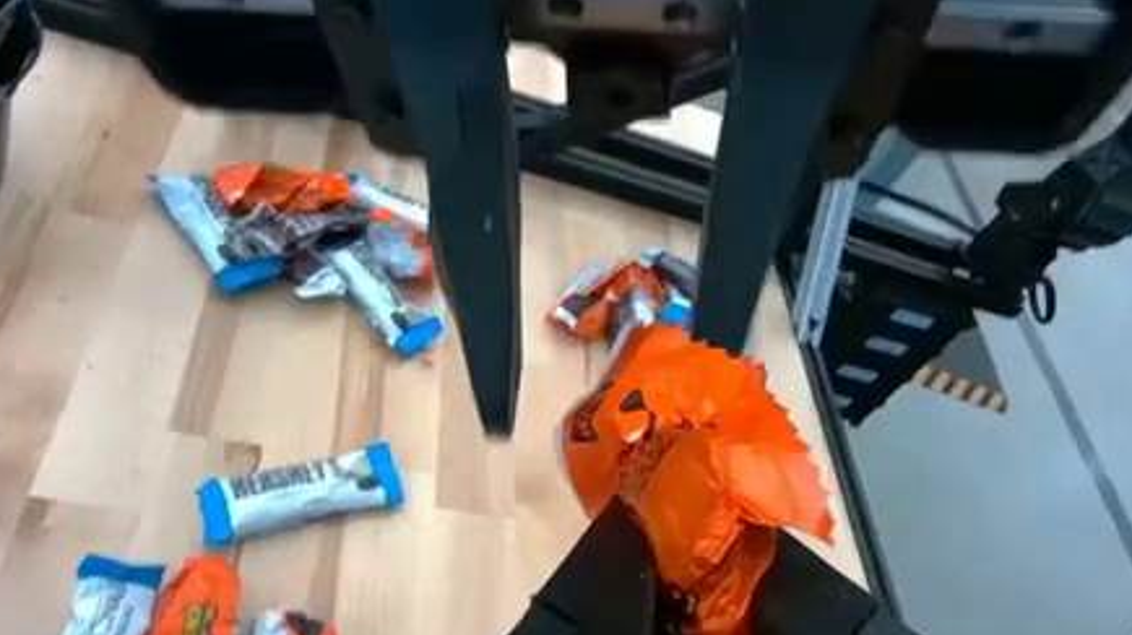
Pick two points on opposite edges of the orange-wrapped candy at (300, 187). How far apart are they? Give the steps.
Physical size ≈ 7.7 cm
Endpoints: (214, 187), (350, 187)
Size in the image = 350 − 214 = 136 px
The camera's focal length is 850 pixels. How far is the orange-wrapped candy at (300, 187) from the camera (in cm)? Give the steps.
Depth = focal length × physical size ÷ size in the image = 850 × 7.7 ÷ 136 = 48.1 cm
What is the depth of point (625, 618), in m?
0.073
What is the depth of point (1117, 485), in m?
2.382
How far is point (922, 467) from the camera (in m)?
2.084
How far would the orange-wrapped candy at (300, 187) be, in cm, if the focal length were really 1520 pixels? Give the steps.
Depth = focal length × physical size ÷ size in the image = 1520 × 7.7 ÷ 136 = 86.1 cm
